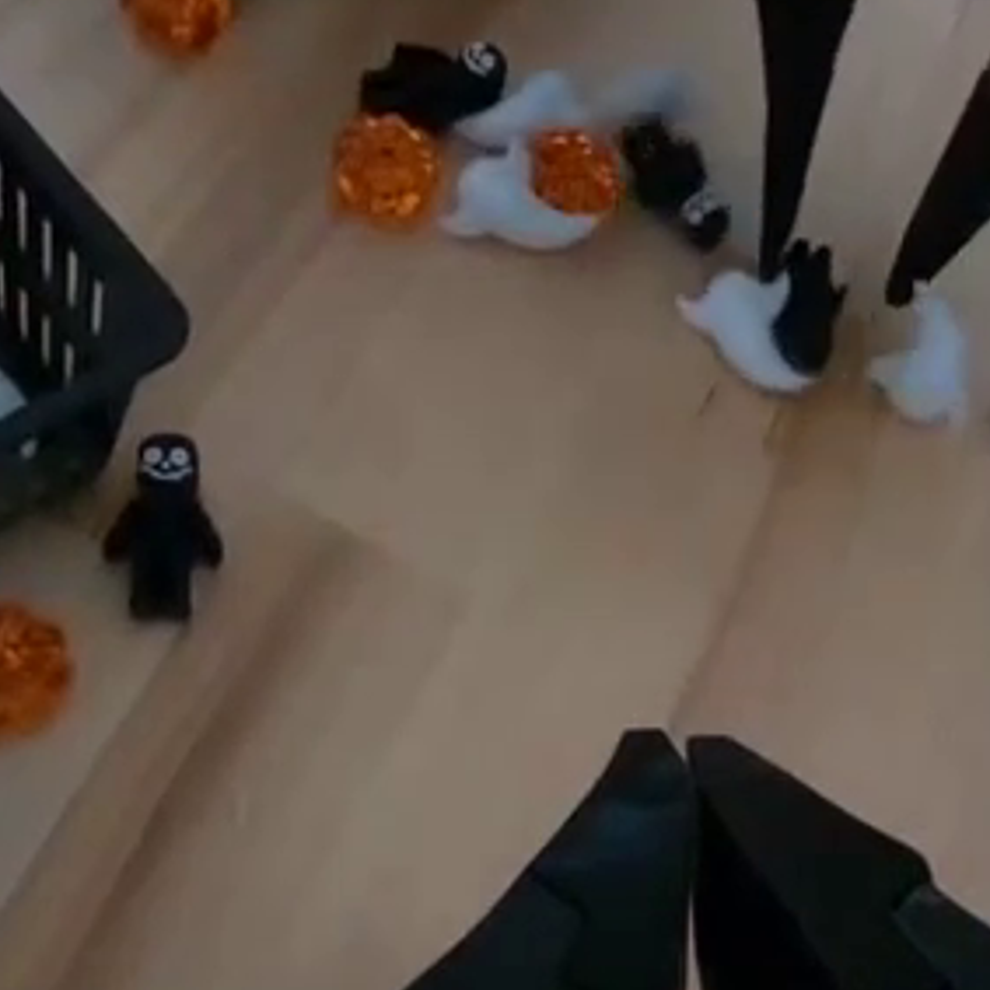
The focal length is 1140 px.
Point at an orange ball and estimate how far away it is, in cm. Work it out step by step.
Position in the image: (386, 152)
Edges: (386, 117), (386, 225)
Apparent size = 225 - 117 = 108 px
Real size ~ 2.6 cm
Distance = focal length * real size / apparent size = 1140 * 2.6 / 108 = 27.4 cm
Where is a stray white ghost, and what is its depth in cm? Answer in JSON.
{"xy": [921, 376], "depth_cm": 28.4}
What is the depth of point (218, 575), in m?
0.218
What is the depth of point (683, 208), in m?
0.278
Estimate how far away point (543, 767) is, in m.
0.223
